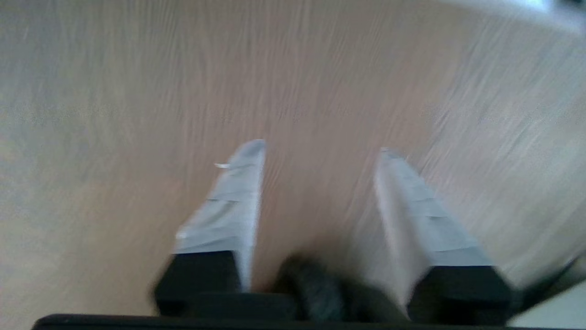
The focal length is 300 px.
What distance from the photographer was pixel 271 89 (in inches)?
13.99

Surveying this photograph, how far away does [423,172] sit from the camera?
59.7cm

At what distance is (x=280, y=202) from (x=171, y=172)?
17.6cm

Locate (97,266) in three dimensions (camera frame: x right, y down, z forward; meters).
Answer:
(-0.258, 0.130, 0.390)

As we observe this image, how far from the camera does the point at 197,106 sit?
329 mm

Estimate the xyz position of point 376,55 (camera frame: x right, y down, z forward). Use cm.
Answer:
(11.1, -14.9, 39.2)

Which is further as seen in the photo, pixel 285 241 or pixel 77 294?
pixel 285 241

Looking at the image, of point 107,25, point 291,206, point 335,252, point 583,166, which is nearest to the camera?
point 107,25

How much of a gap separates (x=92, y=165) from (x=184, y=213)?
0.127 metres

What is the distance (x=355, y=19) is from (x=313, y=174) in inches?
8.75

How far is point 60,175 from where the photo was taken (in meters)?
0.308

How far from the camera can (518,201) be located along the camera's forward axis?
936 millimetres

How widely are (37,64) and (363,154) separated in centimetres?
41.5

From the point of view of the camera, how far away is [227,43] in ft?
1.003

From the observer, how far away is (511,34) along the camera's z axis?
1.577 ft

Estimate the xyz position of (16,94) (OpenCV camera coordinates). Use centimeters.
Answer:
(-23.9, -6.4, 25.6)

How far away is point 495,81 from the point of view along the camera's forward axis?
1.742ft

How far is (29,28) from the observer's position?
23.6 centimetres

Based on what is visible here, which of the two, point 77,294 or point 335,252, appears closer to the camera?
point 77,294

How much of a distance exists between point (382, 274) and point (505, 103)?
0.490m

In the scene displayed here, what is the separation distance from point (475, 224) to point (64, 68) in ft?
3.290

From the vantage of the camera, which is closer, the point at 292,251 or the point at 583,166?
the point at 292,251

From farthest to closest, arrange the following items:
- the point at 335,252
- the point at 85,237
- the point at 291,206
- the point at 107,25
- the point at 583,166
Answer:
the point at 583,166, the point at 335,252, the point at 291,206, the point at 85,237, the point at 107,25
